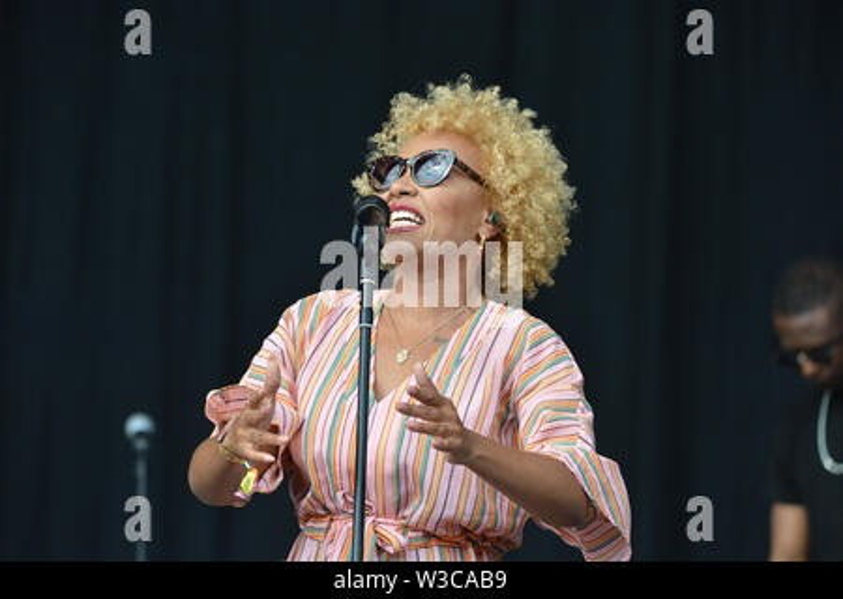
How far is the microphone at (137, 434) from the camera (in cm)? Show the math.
Edges: (139, 411), (139, 452)
Real size across the view ~ 12.3 cm
Size in pixels = 452 - 411 = 41 px
Focal length ~ 2360 px
Depth = focal length * real size / size in pixels = 2360 * 12.3 / 41 = 708.0 cm
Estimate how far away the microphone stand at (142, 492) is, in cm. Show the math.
Edges: (141, 434), (141, 561)
Real size across the view ~ 38.2 cm
Size in pixels = 561 - 434 = 127 px
Depth = focal length * real size / size in pixels = 2360 * 38.2 / 127 = 709.9 cm
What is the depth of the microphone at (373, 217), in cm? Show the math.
Edges: (379, 196), (380, 247)
Real size across the view ~ 8.4 cm
Size in pixels = sqrt((380 - 379)**2 + (247 - 196)**2) = 51 px
Depth = focal length * real size / size in pixels = 2360 * 8.4 / 51 = 388.7 cm
